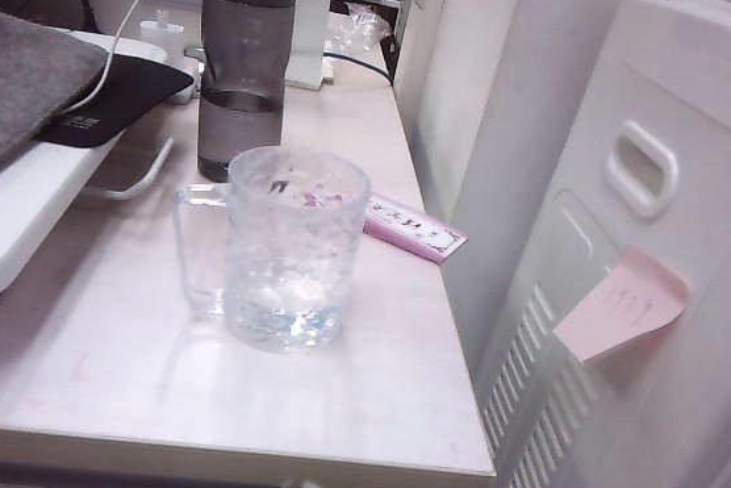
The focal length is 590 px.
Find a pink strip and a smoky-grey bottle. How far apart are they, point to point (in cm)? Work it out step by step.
Pink strip: pixel (409, 229), depth: about 48.3 cm
Smoky-grey bottle: pixel (246, 67), depth: about 46.6 cm
Offset in the image plane: about 17.9 cm
Depth offset = 48.3 - 46.6 = 1.7 cm
Distance = sqrt(offset in the image plane^2 + depth offset^2) = sqrt(17.9^2 + 1.7^2) = 18.0 cm
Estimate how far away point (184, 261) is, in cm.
40.9
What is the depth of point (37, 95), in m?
0.408
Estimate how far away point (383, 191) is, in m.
0.562
